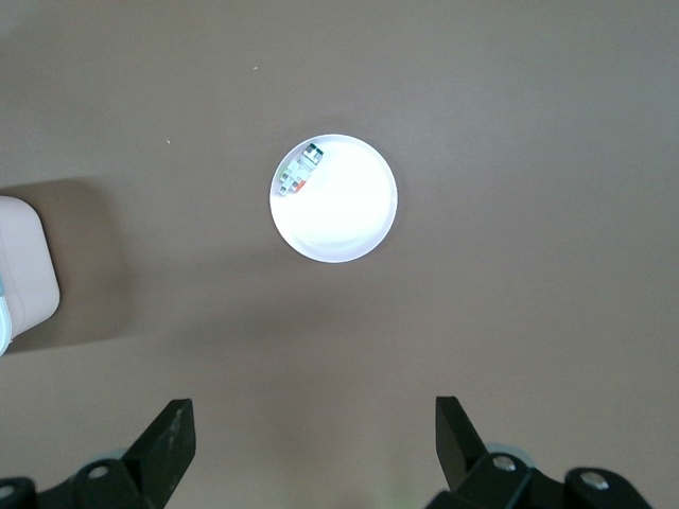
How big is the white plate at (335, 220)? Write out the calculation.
Actual span ≈ 18.4 cm
Edges: (288, 153), (378, 243)
Span in the image = sqrt((378 - 288)^2 + (243 - 153)^2) = 127 px
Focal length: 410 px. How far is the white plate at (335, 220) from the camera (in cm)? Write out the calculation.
Depth = focal length * actual span / span in the image = 410 * 18.4 / 127 = 59.4 cm
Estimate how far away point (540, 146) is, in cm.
59.1
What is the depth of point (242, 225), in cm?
62.2
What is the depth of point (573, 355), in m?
0.64
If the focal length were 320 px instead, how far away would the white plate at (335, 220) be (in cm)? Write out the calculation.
Depth = focal length * actual span / span in the image = 320 * 18.4 / 127 = 46.4 cm
